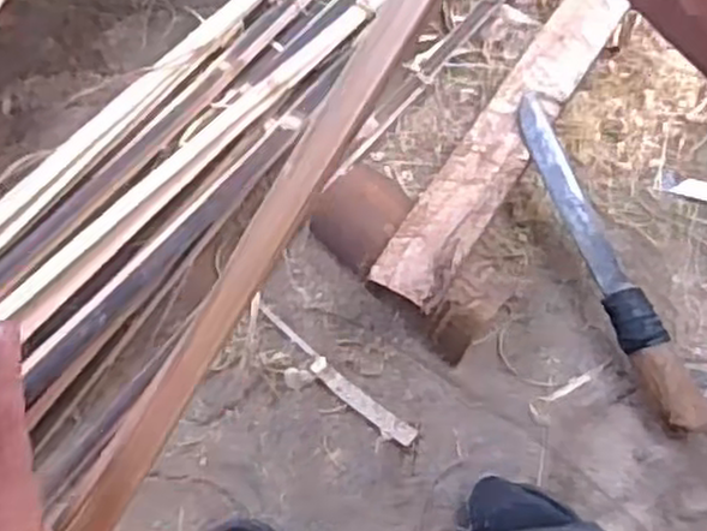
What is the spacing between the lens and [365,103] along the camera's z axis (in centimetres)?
40.4

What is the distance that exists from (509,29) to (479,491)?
46.3 centimetres

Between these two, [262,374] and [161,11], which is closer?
[262,374]

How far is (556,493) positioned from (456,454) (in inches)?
3.54

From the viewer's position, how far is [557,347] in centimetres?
75.8

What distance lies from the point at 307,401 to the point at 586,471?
245mm

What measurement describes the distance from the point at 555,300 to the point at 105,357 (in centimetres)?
39.2

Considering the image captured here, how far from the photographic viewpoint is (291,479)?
2.439 feet

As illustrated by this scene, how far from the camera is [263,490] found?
745 mm

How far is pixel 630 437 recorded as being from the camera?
2.411 feet

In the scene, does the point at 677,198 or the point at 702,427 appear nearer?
the point at 702,427

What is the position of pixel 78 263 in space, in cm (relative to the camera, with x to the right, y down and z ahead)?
(-23.5, -0.1, 78.3)

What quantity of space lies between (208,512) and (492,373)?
26.5cm

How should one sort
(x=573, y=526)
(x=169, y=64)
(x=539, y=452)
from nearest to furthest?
(x=573, y=526) < (x=539, y=452) < (x=169, y=64)

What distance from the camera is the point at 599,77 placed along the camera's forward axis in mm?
854

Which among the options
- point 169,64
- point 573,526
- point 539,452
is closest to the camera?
point 573,526

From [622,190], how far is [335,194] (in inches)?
10.53

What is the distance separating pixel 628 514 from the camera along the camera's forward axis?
0.723 metres

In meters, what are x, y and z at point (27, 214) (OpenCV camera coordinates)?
(-0.288, -0.045, 0.811)

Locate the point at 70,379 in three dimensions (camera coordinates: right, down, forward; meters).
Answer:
(-0.233, 0.095, 0.753)

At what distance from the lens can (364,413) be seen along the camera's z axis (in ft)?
2.464

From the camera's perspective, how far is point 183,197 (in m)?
0.787

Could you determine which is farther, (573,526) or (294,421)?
(294,421)
